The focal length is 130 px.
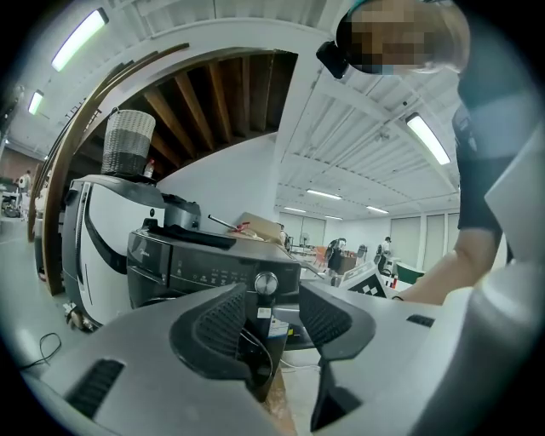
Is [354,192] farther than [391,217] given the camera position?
No

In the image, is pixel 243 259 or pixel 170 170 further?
pixel 170 170

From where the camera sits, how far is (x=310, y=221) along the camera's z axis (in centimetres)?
542.1

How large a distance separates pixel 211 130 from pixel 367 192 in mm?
4438

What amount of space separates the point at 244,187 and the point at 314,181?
2625mm

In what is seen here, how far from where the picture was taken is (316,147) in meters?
2.265

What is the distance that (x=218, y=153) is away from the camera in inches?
67.30

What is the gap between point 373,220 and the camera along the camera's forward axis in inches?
201.06

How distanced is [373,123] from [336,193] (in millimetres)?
3112

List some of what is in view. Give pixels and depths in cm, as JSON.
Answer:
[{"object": "machine", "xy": [205, 265], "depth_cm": 31.7}]

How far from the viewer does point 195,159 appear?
163.0 cm

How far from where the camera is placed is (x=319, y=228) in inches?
217.26

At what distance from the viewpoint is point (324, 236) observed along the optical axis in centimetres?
560.2

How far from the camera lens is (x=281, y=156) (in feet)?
7.525

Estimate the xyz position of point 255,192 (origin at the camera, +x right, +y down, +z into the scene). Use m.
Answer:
(-0.260, -0.401, 1.887)

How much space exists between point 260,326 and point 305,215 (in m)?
5.300

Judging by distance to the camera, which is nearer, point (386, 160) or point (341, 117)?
point (341, 117)

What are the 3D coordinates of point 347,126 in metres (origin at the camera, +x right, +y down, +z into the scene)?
(1.141, -1.401, 1.535)
